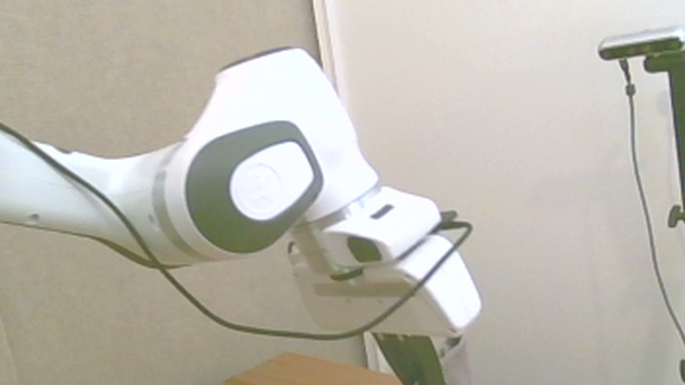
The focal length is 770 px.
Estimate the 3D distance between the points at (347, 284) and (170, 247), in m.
0.16
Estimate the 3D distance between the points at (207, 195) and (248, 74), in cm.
10.5
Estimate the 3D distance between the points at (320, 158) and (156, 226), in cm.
12.9
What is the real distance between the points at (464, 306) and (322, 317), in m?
0.18
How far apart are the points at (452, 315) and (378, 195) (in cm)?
11.5
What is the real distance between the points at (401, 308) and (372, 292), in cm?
3.2
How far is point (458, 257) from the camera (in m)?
0.60
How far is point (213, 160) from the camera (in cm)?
51.9
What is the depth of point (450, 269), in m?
0.59
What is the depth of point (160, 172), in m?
0.55
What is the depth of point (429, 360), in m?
0.69
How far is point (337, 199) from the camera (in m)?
0.60
